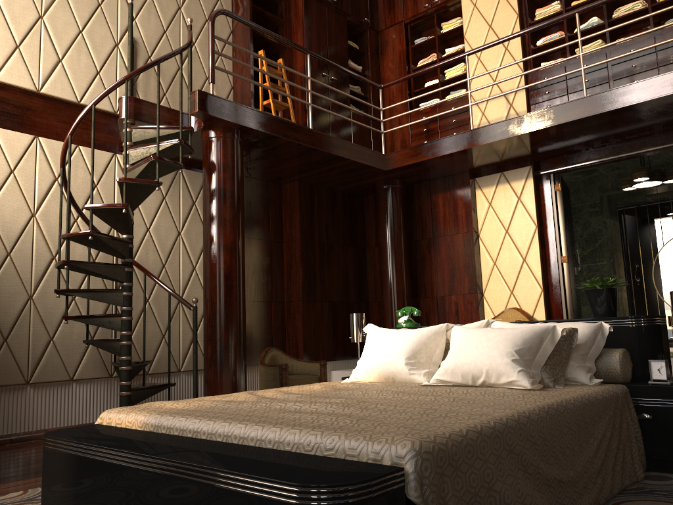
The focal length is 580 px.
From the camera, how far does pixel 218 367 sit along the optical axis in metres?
4.12

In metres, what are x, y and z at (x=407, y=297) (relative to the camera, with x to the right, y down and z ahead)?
(0.72, 0.45, 5.87)

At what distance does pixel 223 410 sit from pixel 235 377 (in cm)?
217

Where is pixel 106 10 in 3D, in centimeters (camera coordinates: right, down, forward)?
(-189, -199, 479)

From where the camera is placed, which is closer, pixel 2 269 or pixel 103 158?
pixel 2 269

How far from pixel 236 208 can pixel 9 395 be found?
1.98 meters

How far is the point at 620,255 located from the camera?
669 cm

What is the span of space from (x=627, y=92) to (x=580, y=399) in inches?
120

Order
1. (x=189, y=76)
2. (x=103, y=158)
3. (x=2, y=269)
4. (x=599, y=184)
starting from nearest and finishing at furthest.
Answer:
1. (x=2, y=269)
2. (x=189, y=76)
3. (x=103, y=158)
4. (x=599, y=184)

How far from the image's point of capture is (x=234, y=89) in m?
5.71

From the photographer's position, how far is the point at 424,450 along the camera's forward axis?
51.1 inches

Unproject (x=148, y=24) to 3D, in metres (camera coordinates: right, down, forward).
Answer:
(-1.64, -1.99, 5.07)

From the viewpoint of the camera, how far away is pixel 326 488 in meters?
1.15

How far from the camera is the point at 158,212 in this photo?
4.92 m

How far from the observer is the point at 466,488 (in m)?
1.39

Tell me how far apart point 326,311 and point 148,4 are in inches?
129

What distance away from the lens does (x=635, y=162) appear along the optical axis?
20.0ft

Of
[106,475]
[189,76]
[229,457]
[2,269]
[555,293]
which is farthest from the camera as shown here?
[555,293]

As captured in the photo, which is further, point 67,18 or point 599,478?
point 67,18

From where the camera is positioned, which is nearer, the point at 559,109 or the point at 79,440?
the point at 79,440

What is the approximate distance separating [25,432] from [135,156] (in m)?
2.02

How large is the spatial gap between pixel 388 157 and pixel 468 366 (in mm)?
3522

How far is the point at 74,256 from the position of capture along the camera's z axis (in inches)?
171
